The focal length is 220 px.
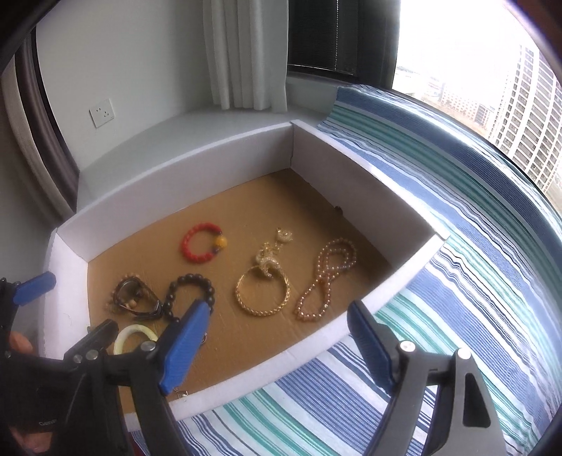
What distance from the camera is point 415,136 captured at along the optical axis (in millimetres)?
415

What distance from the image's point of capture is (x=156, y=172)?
0.858 ft

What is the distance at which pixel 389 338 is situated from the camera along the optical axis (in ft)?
0.249

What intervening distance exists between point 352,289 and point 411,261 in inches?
3.84

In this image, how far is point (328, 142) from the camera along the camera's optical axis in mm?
293

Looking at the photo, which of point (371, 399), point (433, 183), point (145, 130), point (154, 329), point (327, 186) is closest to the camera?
point (371, 399)

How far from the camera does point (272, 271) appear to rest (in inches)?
10.73

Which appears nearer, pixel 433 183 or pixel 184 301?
pixel 184 301

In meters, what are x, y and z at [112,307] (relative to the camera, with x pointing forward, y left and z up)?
(0.232, 0.237, -0.095)

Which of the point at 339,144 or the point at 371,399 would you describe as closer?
the point at 371,399

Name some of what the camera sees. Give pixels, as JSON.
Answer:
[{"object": "gold bangle", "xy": [262, 293]}]

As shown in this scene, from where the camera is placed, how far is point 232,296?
25.2cm

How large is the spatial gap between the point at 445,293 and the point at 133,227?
1.640 ft

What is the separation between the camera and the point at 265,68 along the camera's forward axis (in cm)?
49.9

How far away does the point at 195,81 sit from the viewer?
2.065ft

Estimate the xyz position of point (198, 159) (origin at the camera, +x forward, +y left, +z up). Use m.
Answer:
(0.288, 0.117, 0.121)

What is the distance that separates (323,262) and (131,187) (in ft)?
0.952

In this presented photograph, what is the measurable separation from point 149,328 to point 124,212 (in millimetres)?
179
